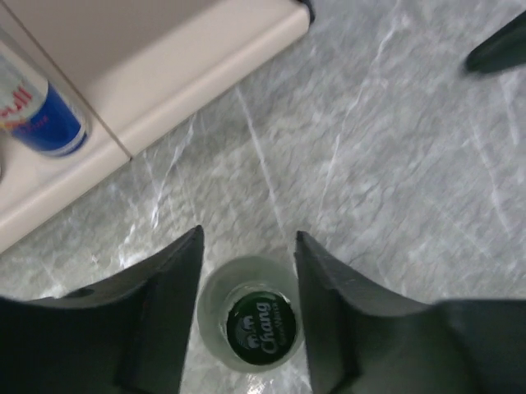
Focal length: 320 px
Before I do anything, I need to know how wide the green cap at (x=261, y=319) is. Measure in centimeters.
Maybe 2.6 cm.

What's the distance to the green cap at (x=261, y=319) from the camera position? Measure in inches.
The camera is 4.8 in from the green cap at (x=261, y=319).

